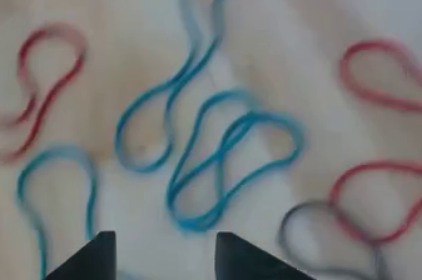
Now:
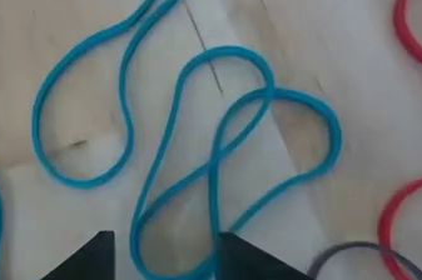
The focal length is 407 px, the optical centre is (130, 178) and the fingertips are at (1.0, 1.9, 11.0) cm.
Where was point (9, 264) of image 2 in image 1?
[97, 215]
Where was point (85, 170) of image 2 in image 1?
[142, 163]
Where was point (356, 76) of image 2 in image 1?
[315, 104]
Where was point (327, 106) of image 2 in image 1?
[293, 122]
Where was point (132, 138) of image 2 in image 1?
[171, 143]
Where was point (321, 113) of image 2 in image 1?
[289, 126]
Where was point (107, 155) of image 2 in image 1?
[154, 155]
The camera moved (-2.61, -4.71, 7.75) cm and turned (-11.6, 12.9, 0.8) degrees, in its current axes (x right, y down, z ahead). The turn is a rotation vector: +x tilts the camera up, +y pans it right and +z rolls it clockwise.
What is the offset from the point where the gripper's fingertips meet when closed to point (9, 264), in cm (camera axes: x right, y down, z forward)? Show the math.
In image 1: (97, 215)
Lens distortion: small
With the camera's turn undone = (97, 215) rotated by (11.6, -12.9, -0.8) degrees = (1, 133)
Parallax in y = 133 - 264 = -131 px
Pixels from centre = 133 - 178 = -45 px
Depth = (focal length * move down - pixels from centre * move ahead) / parallax = (407 * (-4.71) - (-45) * 7.75) / (-131) = (-1916.97 - (-348.75)) / (-131) = -1568.22 / (-131) = 12.0 cm
Right of the camera = (x - centre x) * depth / focal length = (9 - 130) * 12.0 / 407 = -3.6 cm
Down from the camera = (y - centre y) * depth / focal length = (264 - 178) * 12.0 / 407 = 2.5 cm
Offset = (right, down, depth) - fingertips = (-3.6, 2.5, 12.0) - (1.0, 1.9, 11.0) = (-4.6, 0.6, 1.0) cm
If I closed now, would that point be between the fingertips? maybe
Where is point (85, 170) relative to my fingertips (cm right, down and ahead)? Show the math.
In image 1: (142, 163)
Lens distortion: small
With the camera's turn undone = (142, 163) rotated by (11.6, -12.9, -0.8) degrees = (47, 78)
Parallax in y = 78 - 170 = -92 px
Pixels from centre = 78 - 178 = -100 px
Depth = (focal length * move down - pixels from centre * move ahead) / parallax = (407 * (-4.71) - (-100) * 7.75) / (-92) = (-1916.97 - (-775)) / (-92) = -1141.97 / (-92) = 12.4 cm
Right of the camera = (x - centre x) * depth / focal length = (85 - 130) * 12.4 / 407 = -1.4 cm
Down from the camera = (y - centre y) * depth / focal length = (170 - 178) * 12.4 / 407 = -0.2 cm
Offset = (right, down, depth) - fingertips = (-1.4, -0.2, 12.4) - (1.0, 1.9, 11.0) = (-2.4, -2.1, 1.4) cm
If I closed now, would that point be between the fingertips? no
